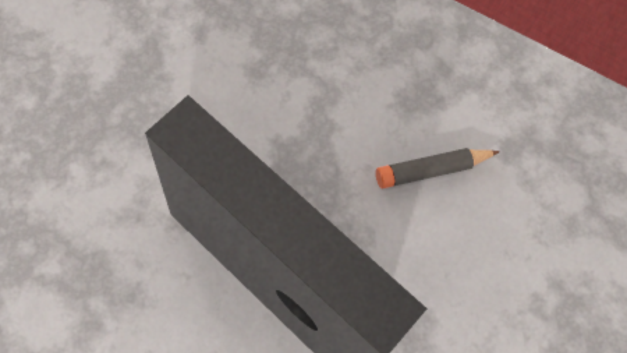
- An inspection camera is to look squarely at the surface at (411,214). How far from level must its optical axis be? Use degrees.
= 90
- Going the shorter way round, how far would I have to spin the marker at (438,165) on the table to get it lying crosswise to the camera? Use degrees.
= 15
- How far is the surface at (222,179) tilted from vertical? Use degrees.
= 90
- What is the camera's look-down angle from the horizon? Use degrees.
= 68
